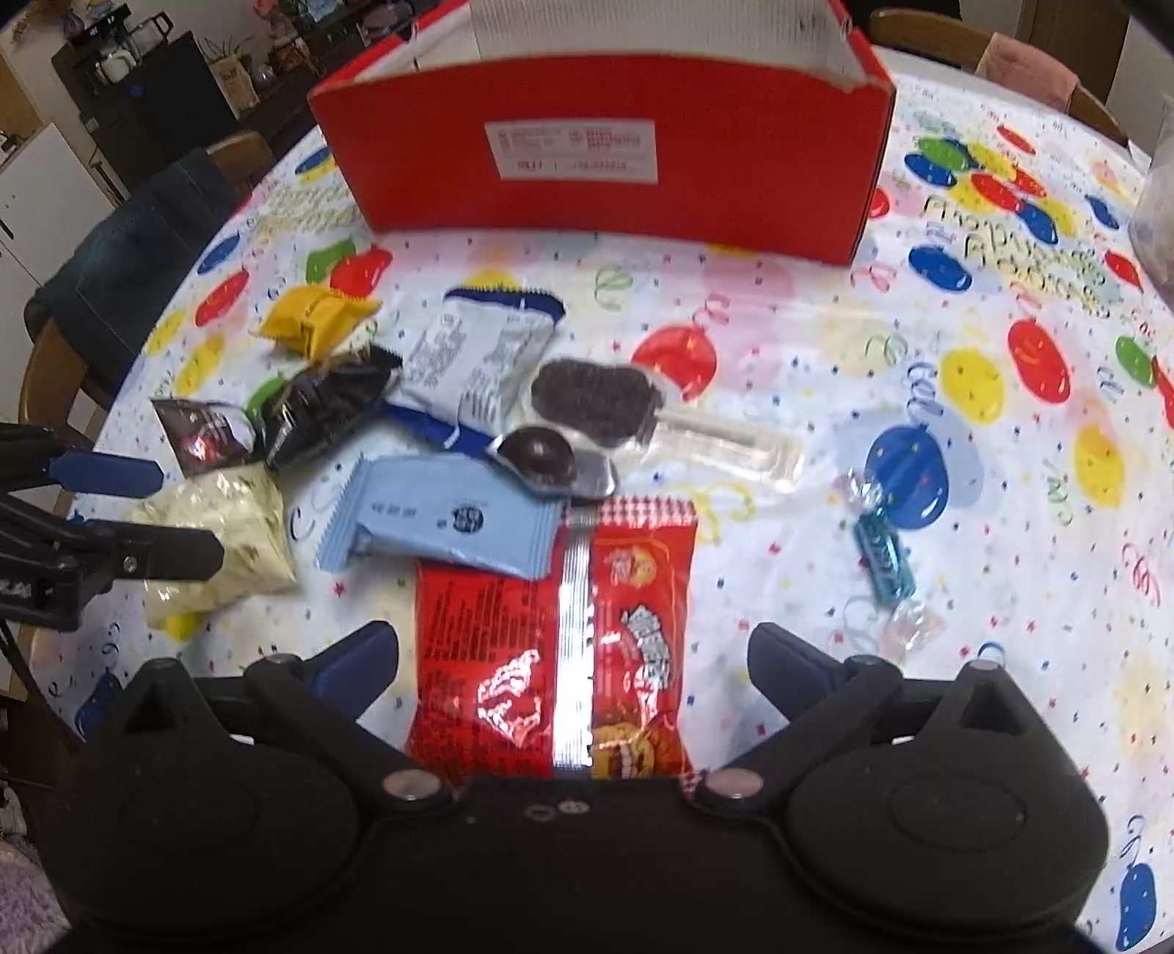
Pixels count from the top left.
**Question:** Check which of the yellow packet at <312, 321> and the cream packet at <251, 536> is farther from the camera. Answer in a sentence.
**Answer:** Of the yellow packet at <312, 321> and the cream packet at <251, 536>, the one farther from the camera is the yellow packet.

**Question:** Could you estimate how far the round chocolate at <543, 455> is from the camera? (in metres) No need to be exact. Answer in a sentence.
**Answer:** Measured from the camera, the round chocolate at <543, 455> is 0.19 metres away.

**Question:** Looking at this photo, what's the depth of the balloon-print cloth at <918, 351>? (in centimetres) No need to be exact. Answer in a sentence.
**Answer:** In this image, the depth of the balloon-print cloth at <918, 351> is roughly 21 centimetres.

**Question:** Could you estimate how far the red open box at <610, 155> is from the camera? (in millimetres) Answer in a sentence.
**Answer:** The red open box at <610, 155> is at a depth of 215 millimetres.

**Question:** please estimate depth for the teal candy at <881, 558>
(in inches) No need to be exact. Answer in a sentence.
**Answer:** From the lens, the teal candy at <881, 558> is about 7 inches away.

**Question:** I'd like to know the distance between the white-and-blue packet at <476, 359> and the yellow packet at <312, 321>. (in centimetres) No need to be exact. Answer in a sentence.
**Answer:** The estimated distance from the yellow packet at <312, 321> to the white-and-blue packet at <476, 359> is 10 centimetres.

